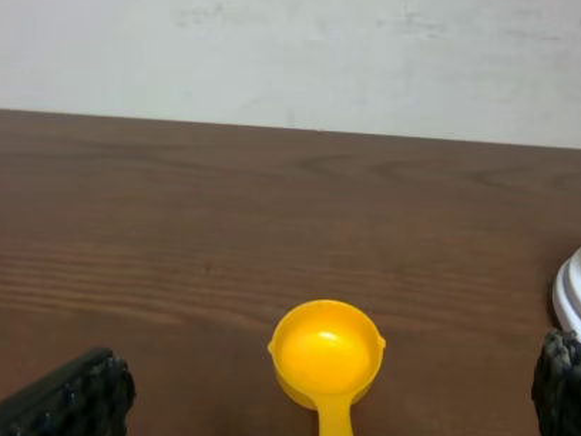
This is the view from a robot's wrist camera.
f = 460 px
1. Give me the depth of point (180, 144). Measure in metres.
0.549 m
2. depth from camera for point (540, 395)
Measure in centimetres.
8.8 cm
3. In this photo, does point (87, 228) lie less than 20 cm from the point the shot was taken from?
no
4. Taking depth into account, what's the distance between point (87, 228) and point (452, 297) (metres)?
0.304 m
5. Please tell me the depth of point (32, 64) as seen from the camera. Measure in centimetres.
59.8 cm
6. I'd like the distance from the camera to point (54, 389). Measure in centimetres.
8.0 cm
